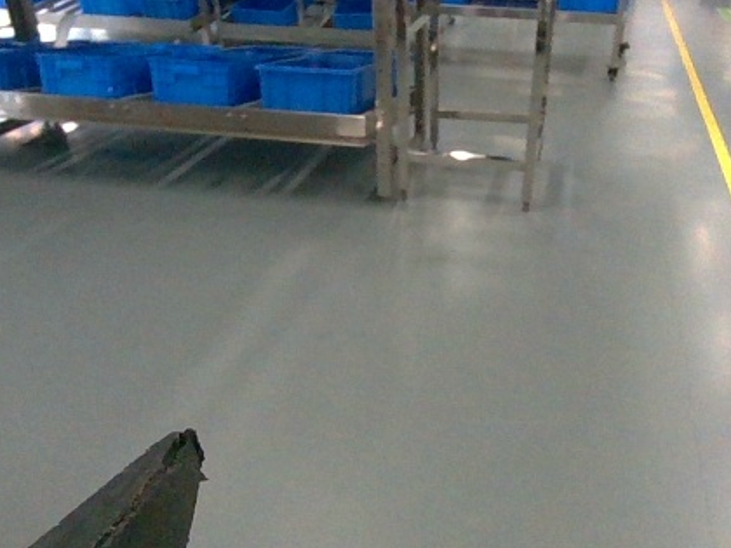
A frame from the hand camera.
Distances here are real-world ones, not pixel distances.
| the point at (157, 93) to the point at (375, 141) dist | 0.81 m. |
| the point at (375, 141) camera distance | 2.49 m. |
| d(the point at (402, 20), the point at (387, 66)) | 0.16 m. |
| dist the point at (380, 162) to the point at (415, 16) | 0.54 m. |
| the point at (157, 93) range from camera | 2.60 m. |
